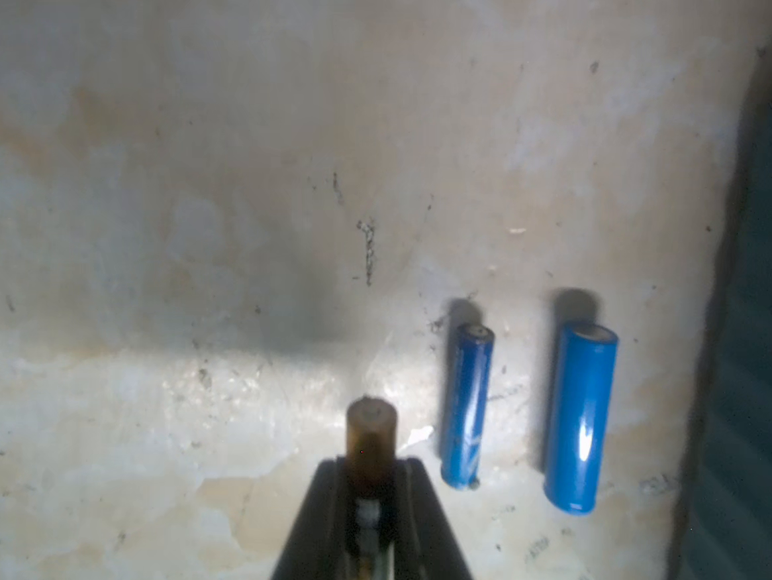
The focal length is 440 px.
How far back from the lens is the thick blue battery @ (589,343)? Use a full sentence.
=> The thick blue battery @ (589,343) lies at roughly 0.114 meters from the camera.
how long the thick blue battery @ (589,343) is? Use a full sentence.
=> The true length of the thick blue battery @ (589,343), not its pixel size, is 0.050 meters.
